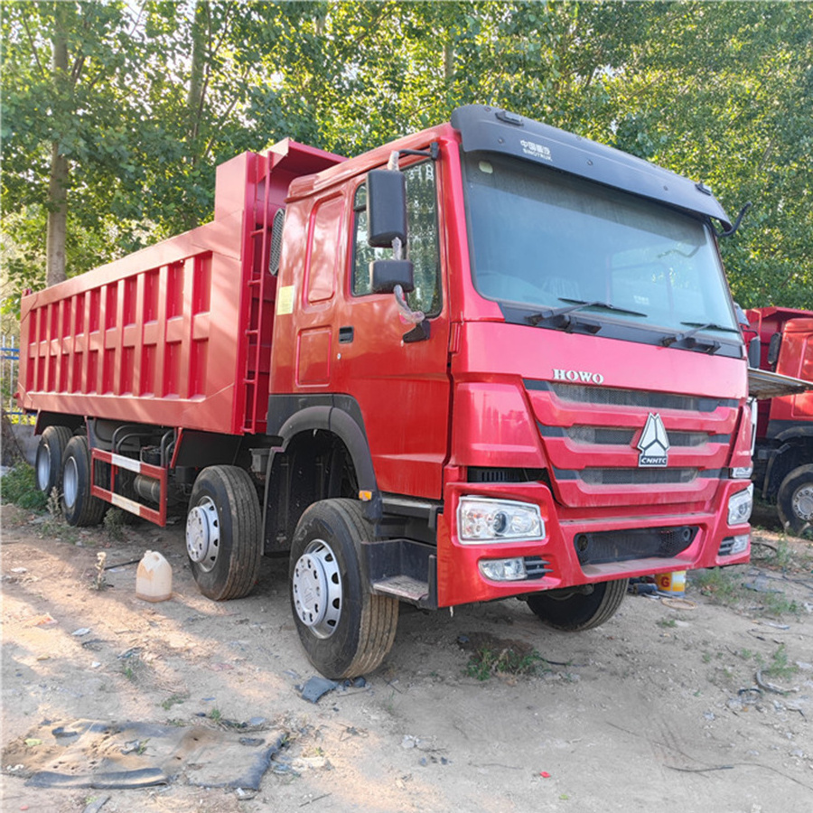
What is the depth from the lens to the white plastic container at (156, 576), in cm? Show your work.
Edges: (153, 551), (153, 602)
Real size parallel to the image plane ≈ 37.2 cm
Size in the image = 602 - 551 = 51 px
Focal length ≈ 720 px
Distance = focal length * real size / size in the image = 720 * 37.2 / 51 = 525.2 cm
